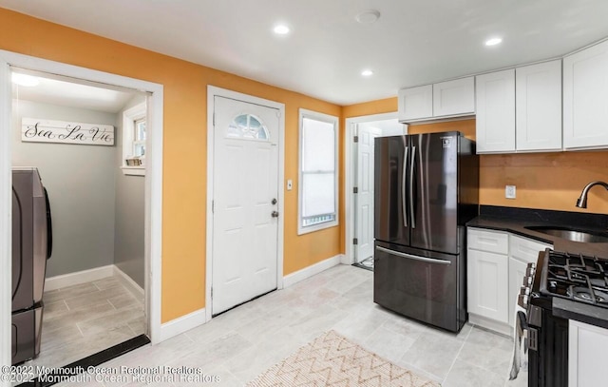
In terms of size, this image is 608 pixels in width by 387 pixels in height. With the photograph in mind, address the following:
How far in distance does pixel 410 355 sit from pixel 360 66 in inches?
98.8

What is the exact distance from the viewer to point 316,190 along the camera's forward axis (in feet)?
13.1

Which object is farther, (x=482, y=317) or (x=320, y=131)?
(x=320, y=131)

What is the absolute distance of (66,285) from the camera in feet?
11.7

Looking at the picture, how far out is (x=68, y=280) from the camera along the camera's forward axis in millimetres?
3582

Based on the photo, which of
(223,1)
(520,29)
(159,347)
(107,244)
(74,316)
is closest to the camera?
(223,1)

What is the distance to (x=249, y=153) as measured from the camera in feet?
10.2

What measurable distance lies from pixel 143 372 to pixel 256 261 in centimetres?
143

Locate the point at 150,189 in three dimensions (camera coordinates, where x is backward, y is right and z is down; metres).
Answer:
(-2.39, -1.28, -0.03)

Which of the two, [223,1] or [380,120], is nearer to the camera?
[223,1]

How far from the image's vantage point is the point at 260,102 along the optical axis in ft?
10.4

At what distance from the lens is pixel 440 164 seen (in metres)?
2.54

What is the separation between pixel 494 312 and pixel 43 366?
141 inches

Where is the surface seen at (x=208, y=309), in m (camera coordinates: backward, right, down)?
(-2.78, -0.92, 1.12)

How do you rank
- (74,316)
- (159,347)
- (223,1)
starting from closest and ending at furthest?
(223,1) → (159,347) → (74,316)

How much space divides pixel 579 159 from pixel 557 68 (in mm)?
816

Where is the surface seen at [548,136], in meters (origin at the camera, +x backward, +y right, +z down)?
(-2.46, 2.09, -0.49)

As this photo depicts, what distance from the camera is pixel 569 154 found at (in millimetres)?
2588

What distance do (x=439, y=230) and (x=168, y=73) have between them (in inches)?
107

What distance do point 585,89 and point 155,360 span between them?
3.88m

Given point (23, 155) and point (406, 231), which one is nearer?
point (406, 231)

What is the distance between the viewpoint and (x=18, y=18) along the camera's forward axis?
1.79 meters

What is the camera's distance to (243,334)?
99.9 inches
